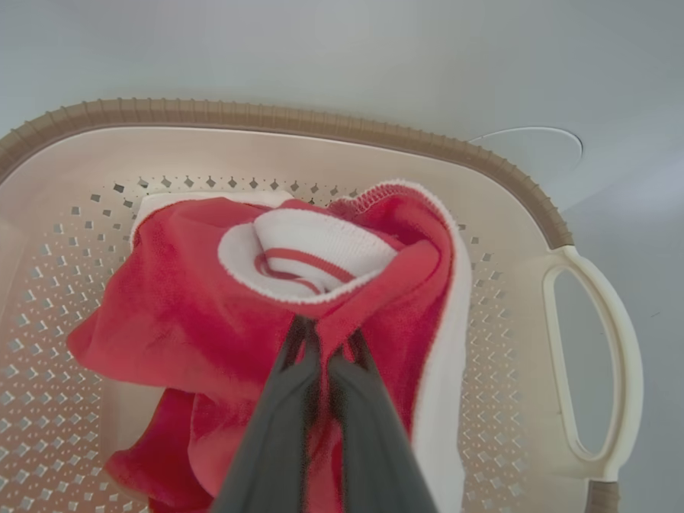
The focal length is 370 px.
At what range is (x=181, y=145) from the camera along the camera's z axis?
24.8 cm

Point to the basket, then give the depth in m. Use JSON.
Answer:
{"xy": [264, 113], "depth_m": 0.236}

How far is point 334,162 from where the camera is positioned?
25.8 centimetres

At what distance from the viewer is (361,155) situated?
244 millimetres

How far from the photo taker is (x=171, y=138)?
243 millimetres

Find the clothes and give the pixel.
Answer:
(179, 315)

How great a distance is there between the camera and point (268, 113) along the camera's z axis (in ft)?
0.776

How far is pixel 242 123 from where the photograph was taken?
24.0 cm

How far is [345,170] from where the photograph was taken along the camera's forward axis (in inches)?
10.07
